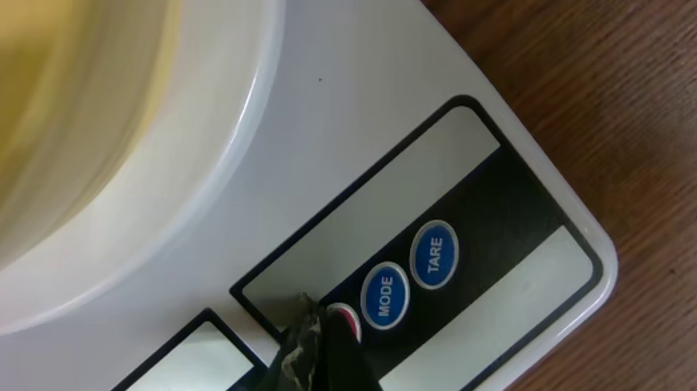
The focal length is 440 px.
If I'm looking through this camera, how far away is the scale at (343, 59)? 9cm
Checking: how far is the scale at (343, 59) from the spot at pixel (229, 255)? 5cm
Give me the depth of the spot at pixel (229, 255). 9cm
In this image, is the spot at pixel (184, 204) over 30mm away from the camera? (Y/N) Y
